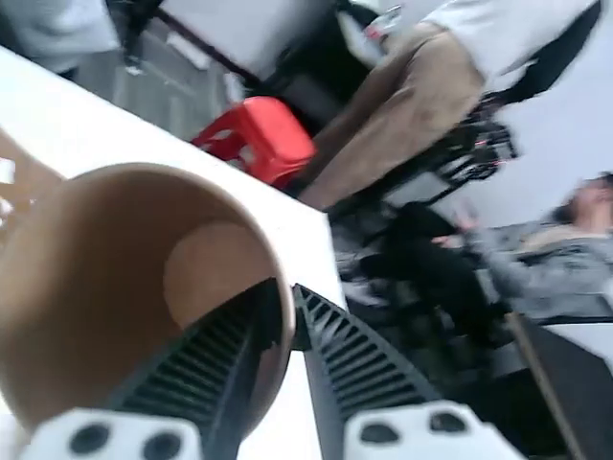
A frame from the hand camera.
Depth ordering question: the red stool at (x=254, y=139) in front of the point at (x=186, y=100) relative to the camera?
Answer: yes
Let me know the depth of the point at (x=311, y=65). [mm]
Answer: 2071
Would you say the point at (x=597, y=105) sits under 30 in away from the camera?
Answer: no
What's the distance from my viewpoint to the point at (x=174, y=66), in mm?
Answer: 1822
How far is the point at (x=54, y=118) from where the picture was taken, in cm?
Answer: 42.1
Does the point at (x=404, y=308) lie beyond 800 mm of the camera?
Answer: yes
